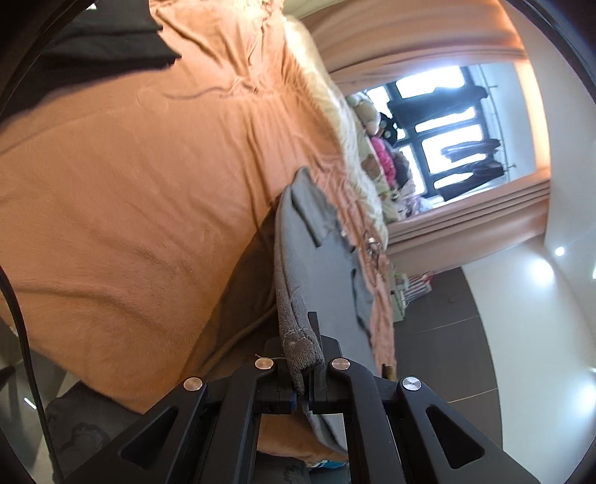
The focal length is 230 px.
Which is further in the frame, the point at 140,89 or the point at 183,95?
the point at 183,95

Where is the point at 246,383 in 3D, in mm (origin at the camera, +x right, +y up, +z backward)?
(-18, -43, -68)

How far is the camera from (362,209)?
109.9cm

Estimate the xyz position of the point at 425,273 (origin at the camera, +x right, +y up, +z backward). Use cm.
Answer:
(119.3, -15.5, -192.2)

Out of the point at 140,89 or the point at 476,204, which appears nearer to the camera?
the point at 140,89

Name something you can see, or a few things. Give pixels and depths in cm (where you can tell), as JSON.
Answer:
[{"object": "grey t-shirt", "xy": [320, 283]}, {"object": "black garment", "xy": [104, 41]}, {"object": "orange blanket", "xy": [130, 179], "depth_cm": 17.7}]

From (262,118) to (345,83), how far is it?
106.0 centimetres

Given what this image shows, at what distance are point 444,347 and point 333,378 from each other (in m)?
2.002

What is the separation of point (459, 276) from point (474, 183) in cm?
92.6

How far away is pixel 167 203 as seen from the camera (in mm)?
218

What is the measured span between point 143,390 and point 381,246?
126.1 cm

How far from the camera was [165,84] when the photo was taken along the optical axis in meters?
0.227

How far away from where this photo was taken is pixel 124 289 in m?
0.149

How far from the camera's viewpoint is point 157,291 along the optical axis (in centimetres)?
18.0

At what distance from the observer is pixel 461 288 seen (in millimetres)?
1761

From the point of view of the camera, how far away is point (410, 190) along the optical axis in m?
1.744

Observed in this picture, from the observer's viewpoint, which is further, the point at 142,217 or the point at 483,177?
the point at 483,177

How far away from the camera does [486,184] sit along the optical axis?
1567 millimetres
